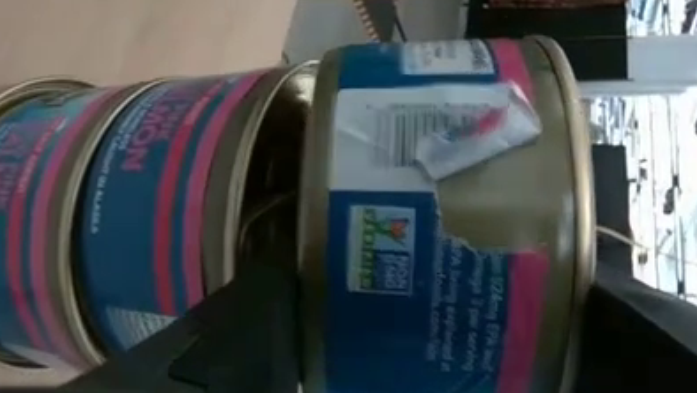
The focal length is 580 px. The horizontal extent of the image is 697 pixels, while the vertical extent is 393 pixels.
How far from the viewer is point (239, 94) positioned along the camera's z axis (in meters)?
0.127

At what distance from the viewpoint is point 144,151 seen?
125 millimetres

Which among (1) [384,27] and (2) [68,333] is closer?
(2) [68,333]

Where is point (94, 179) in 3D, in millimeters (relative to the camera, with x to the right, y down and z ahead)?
(-55, -4, 127)

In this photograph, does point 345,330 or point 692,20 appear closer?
point 345,330

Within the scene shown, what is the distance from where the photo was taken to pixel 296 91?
130 millimetres

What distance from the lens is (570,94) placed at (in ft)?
0.299

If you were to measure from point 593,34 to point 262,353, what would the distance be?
17.049 ft

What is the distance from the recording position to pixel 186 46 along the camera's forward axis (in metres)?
0.290

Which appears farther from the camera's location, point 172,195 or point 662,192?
point 662,192

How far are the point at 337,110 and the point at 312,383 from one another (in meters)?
0.046

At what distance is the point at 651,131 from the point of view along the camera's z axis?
426.9 cm

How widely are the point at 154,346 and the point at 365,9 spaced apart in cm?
338.7

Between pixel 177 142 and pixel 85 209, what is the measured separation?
0.025 meters

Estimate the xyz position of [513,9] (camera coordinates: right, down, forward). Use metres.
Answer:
(1.478, -1.666, 4.944)

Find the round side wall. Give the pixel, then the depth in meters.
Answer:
[338, 298], 0.091 meters

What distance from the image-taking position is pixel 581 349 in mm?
88

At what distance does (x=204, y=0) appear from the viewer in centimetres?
30.1
